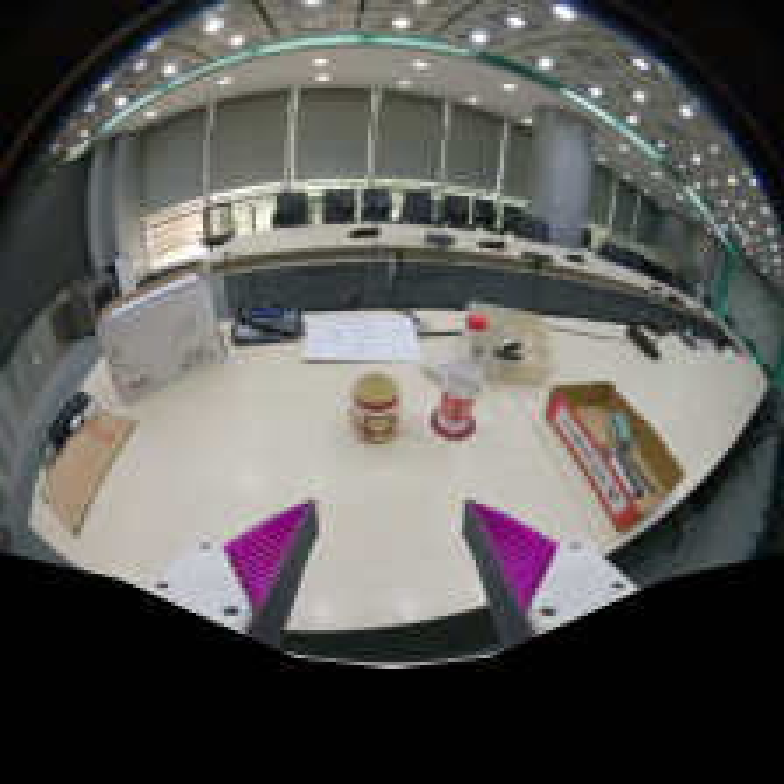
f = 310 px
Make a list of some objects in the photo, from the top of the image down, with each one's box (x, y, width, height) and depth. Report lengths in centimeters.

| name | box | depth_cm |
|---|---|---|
| black office chair | [360, 189, 32, 31] | 415.7 |
| black office chair | [322, 189, 35, 35] | 385.1 |
| black office chair | [399, 189, 35, 35] | 413.8 |
| black office chair | [273, 192, 35, 36] | 380.0 |
| black office chair | [441, 196, 28, 32] | 460.5 |
| black office chair | [472, 200, 25, 31] | 478.6 |
| black office chair | [504, 203, 18, 28] | 500.2 |
| black office chair | [514, 214, 36, 28] | 292.4 |
| black office chair | [598, 242, 28, 24] | 282.1 |
| black office chair | [626, 252, 18, 21] | 295.5 |
| white cardboard box | [98, 266, 130, 140] | 53.7 |
| beige compartment box | [469, 301, 87, 84] | 71.6 |
| clear plastic bottle | [430, 312, 56, 129] | 47.1 |
| white paper sheet | [301, 315, 119, 49] | 77.4 |
| red cardboard box | [546, 382, 136, 150] | 51.9 |
| green small object | [609, 413, 25, 39] | 53.2 |

